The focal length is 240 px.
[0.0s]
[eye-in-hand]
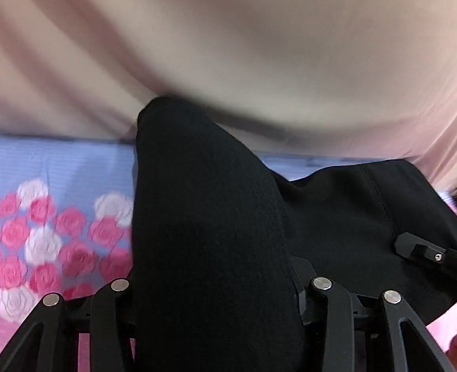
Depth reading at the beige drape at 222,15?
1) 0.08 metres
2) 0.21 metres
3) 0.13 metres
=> 3
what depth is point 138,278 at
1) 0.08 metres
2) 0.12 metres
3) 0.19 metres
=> 1
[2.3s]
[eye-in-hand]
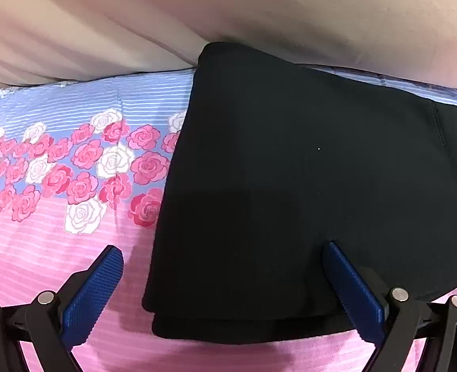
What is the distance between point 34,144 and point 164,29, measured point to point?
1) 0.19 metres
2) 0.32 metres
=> 1
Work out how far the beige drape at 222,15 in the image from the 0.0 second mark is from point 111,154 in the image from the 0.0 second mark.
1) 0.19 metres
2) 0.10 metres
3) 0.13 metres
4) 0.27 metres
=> 1
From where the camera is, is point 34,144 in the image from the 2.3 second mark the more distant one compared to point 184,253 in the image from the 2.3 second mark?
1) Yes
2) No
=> 1
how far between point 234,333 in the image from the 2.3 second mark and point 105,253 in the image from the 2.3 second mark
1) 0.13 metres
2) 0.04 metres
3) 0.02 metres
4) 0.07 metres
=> 4
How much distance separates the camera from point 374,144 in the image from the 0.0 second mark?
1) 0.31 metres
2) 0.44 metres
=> 1
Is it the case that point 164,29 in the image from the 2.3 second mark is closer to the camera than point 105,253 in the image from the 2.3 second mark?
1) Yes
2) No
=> 2
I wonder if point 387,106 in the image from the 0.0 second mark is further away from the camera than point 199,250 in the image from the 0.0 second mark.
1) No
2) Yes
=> 2
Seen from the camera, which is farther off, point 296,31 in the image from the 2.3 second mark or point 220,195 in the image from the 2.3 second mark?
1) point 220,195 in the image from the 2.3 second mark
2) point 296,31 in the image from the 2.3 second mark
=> 2
